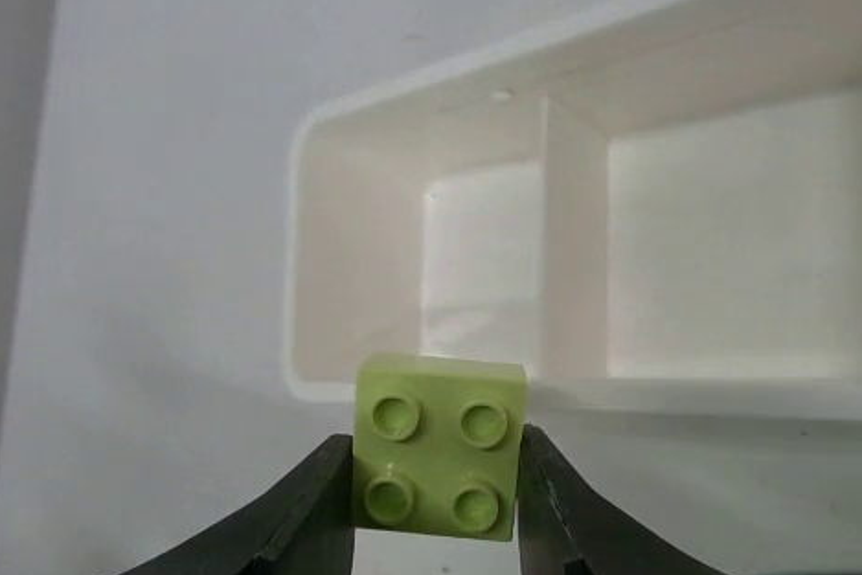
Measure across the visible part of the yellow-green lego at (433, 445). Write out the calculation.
Actual size ≈ 3.0 cm
Opposite edges: (355, 439), (518, 453)
Apparent size = √((518 − 355)² + (453 − 439)²) = 164 px
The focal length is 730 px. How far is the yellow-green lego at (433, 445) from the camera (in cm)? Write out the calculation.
Depth = focal length × actual size ÷ apparent size = 730 × 3.0 ÷ 164 = 13.4 cm
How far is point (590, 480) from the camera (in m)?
0.238
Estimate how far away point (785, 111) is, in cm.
20.2
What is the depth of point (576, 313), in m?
0.219
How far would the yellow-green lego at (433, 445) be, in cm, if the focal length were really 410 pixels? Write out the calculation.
Depth = focal length × actual size ÷ apparent size = 410 × 3.0 ÷ 164 = 7.5 cm
